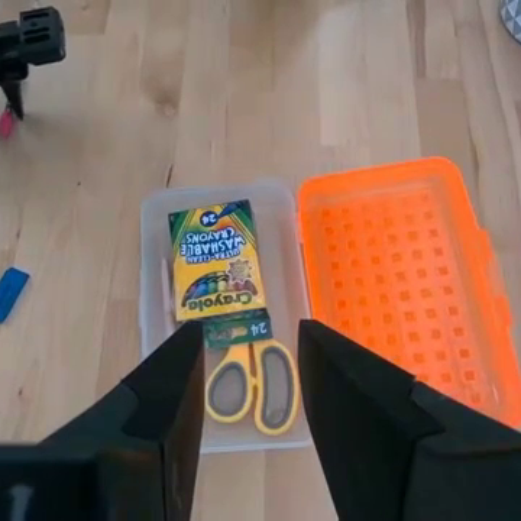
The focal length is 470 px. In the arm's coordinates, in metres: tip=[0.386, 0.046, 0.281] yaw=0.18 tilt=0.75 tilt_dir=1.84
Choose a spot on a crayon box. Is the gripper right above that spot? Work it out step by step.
Crayon box: at (216, 261)
Spot straight below the gripper: (249, 418)
Gap right in the picture ≈ -0.023 m
Gap up in the picture ≈ 0.118 m
Picture right, in the arm's axes = (cos(yaw), sin(yaw)) = (cos(0.18), sin(0.18)) = (0.984, 0.179)
Picture up, in the arm's axes = (-sin(yaw), cos(yaw)) = (-0.179, 0.984)
Move = gap right × picture right + gap up × picture up = -0.023 × (0.984, 0.179) + 0.118 × (-0.179, 0.984) = (-0.044, 0.112) m
Goal = tip + move = (0.386, 0.046) + (-0.044, 0.112) = (0.342, 0.158) m
Distance to move = √((-0.044)² + 0.112²) = 0.120 m
Lined up (within 0.02 m)? 0.120 ≥ 0.02, so no
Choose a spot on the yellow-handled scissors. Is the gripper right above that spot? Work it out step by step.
Yellow-handled scissors: at (252, 379)
Spot straight below the gripper: (249, 418)
Gap right in the picture ≈ 0.003 m
Gap up in the picture ≈ 0.029 m
Picture right, in the arm's axes = (cos(yaw), sin(yaw)) = (cos(0.18), sin(0.18)) = (0.984, 0.179)
Picture up, in the arm's axes = (-sin(yaw), cos(yaw)) = (-0.179, 0.984)
Move = gap right × picture right + gap up × picture up = 0.003 × (0.984, 0.179) + 0.029 × (-0.179, 0.984) = (-0.002, 0.029) m
Goal = tip + move = (0.386, 0.046) + (-0.002, 0.029) = (0.384, 0.075) m
Distance to move = √((-0.002)² + 0.029²) = 0.029 m
Lined up (within 0.02 m)? 0.029 ≥ 0.02, so no
